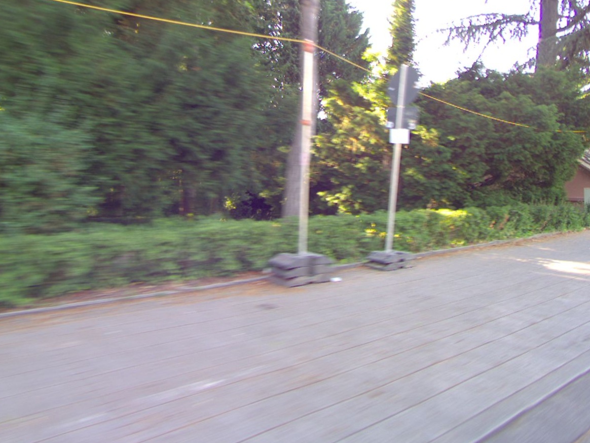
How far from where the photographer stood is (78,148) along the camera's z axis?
6152 mm

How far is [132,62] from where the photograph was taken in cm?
689

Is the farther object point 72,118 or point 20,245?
point 72,118

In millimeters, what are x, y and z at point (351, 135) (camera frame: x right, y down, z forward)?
(1381, -2065, 12572)

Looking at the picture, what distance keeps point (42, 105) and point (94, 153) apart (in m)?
1.12

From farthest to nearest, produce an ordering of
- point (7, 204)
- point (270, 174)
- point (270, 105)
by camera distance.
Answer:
point (270, 174) > point (270, 105) > point (7, 204)

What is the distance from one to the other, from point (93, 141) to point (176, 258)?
1.86 m

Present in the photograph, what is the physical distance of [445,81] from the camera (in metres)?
12.3

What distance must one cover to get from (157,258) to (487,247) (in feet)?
22.3

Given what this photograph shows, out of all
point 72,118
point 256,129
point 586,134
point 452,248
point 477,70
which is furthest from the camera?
point 586,134

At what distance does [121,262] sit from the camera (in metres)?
6.18

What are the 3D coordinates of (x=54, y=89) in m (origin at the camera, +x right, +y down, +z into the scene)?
(-2.80, -1.47, 5.59)

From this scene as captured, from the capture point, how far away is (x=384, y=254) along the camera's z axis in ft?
25.2

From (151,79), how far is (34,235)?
2.87m

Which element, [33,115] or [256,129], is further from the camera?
[256,129]

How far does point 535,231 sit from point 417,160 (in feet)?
11.3

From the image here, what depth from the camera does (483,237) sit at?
11300 millimetres

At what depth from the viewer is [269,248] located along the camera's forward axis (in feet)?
22.5

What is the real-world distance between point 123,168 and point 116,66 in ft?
4.39

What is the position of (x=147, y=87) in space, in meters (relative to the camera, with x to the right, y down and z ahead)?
(-2.12, -1.85, 6.99)

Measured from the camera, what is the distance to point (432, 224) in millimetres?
9803

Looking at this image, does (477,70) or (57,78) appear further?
(477,70)

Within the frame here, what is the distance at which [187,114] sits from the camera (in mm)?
7139
